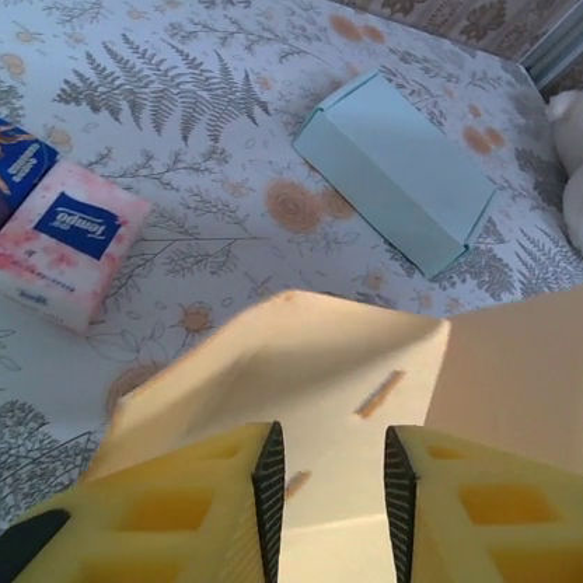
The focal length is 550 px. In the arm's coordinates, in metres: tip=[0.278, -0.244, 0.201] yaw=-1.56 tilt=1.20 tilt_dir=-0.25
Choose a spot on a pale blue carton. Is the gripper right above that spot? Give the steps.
Pale blue carton: at (401, 177)
Spot straight below the gripper: (93, 578)
Offset right in the image: about 0.144 m
Offset up in the image: about 0.257 m
Image right, in the arm's axes = (cos(yaw), sin(yaw)) = (cos(-1.56), sin(-1.56)) = (0.011, -1.000)
Image up, in the arm's axes = (-sin(yaw), cos(yaw)) = (1.000, 0.011)
Move = offset right * image right + offset up * image up = 0.144 * (0.011, -1.000) + 0.257 * (1.000, 0.011) = (0.259, -0.141) m
New position = tip + move = (0.278, -0.244) + (0.259, -0.141) = (0.537, -0.385) m
Length of the move = sqrt(0.259^2 + (-0.141)^2) = 0.295 m
Lined up (within 0.02 m)? 0.295 >= 0.02, so no
